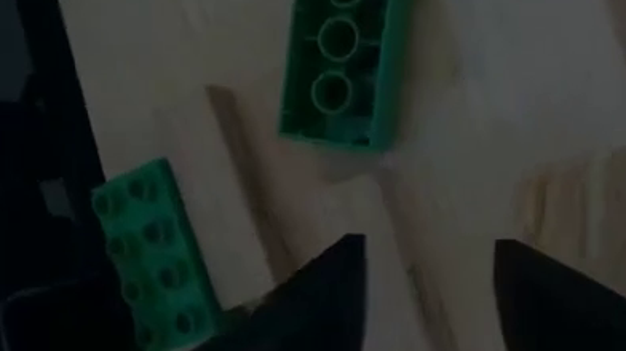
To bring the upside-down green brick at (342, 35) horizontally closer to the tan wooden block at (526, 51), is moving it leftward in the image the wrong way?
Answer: yes
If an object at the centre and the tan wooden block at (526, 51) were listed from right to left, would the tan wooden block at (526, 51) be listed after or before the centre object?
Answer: before
